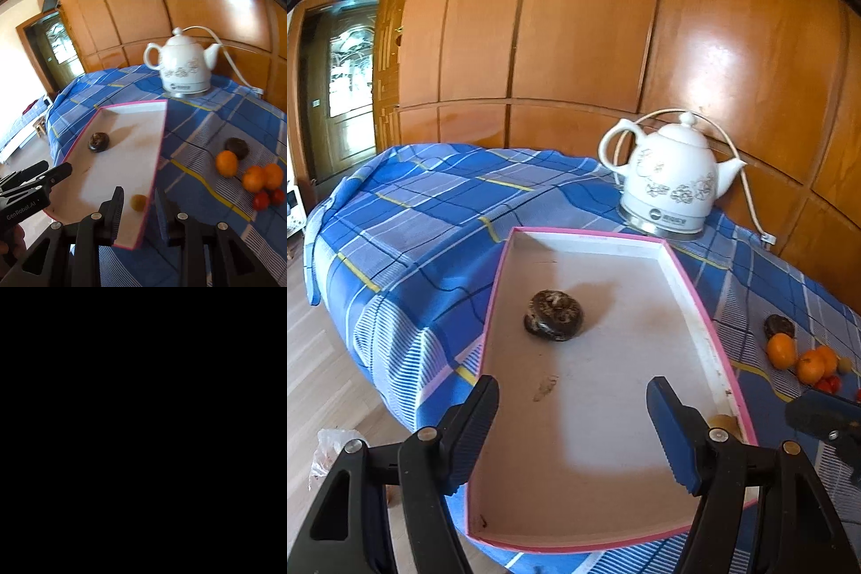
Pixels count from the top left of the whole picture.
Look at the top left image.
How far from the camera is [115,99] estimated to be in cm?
41.7

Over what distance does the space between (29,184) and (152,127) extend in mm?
242

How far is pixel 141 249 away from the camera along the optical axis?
0.13 m

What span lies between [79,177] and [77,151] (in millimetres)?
65

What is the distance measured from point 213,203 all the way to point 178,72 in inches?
11.83

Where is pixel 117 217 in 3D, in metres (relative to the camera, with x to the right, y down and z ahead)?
(-0.016, 0.048, 0.077)

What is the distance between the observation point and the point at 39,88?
6.050 feet

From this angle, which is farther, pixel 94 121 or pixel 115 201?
pixel 94 121

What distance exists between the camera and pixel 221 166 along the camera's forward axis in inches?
6.62

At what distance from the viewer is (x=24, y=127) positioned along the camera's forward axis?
149.0 cm

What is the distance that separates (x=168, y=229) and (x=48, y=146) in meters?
1.75

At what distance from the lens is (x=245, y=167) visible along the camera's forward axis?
176 mm

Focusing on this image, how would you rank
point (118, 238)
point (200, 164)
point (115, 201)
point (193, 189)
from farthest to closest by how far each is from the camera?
1. point (200, 164)
2. point (193, 189)
3. point (118, 238)
4. point (115, 201)

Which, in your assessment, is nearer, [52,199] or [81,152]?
[52,199]

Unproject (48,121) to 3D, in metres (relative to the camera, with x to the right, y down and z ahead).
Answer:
(-0.458, -0.117, 0.540)

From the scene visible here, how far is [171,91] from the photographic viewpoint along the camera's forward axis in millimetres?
362

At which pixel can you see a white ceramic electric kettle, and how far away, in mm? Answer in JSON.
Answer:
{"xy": [183, 64], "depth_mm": 284}

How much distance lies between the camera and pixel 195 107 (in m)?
0.30

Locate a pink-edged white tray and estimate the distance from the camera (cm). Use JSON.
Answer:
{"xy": [120, 114], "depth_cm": 35.5}
